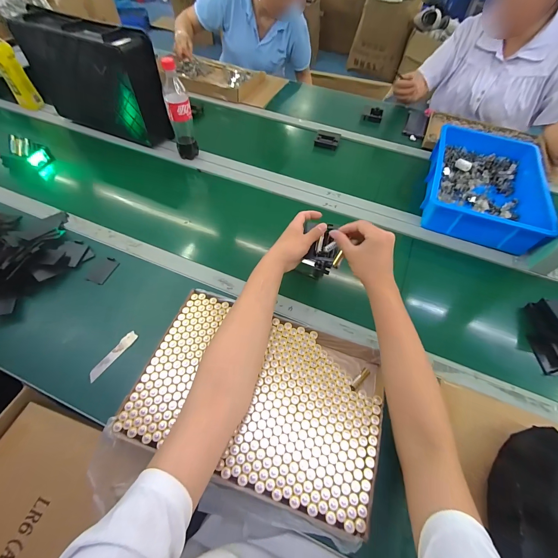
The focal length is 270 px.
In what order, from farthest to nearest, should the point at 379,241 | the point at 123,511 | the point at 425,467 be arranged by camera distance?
the point at 379,241
the point at 425,467
the point at 123,511

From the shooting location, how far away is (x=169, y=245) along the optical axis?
116.4cm

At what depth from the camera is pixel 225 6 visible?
3.816ft

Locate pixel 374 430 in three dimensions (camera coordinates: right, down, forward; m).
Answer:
(0.143, 0.228, 0.407)

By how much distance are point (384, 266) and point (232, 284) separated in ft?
1.04

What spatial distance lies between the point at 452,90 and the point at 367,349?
3.996ft

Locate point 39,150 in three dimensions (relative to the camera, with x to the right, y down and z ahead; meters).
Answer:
(-0.726, -0.389, 0.822)

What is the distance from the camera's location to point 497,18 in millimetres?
943

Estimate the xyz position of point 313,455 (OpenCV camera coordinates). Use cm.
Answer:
(4.9, 25.2, 38.7)

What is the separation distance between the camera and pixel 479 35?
3.314ft

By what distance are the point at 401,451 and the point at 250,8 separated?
161.5 cm

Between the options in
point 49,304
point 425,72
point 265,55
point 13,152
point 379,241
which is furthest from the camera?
point 265,55

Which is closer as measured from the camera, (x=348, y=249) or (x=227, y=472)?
(x=227, y=472)

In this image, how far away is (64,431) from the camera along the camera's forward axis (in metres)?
0.52

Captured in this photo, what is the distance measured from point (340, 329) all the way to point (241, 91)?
3.358ft

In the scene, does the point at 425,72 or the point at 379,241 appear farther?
the point at 425,72

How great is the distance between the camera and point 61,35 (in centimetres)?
71.1

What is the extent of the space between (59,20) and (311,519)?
127.2 centimetres

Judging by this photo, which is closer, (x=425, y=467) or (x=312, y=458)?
(x=425, y=467)

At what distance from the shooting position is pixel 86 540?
23.4cm

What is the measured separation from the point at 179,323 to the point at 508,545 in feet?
1.86

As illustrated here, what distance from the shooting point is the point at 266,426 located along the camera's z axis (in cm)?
40.5

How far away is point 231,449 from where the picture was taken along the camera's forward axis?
0.39m
